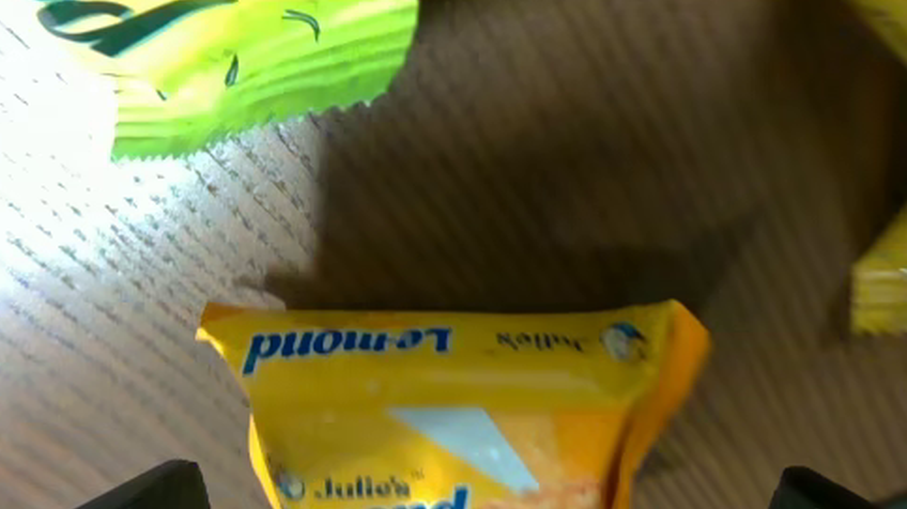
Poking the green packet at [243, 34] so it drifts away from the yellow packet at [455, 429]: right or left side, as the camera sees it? right
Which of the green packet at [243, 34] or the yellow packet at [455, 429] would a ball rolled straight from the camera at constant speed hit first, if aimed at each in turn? the green packet
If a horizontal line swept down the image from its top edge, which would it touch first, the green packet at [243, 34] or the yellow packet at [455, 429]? the green packet
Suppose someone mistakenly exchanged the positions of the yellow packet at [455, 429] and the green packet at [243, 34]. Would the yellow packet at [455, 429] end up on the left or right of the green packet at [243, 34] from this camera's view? left
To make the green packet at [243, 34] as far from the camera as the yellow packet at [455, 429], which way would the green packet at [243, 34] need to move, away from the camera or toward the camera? away from the camera
